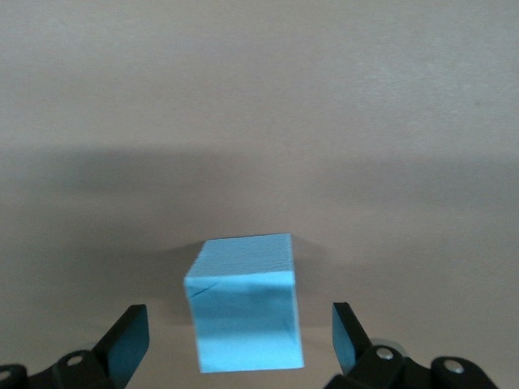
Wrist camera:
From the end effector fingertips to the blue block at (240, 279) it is 0.017 meters.
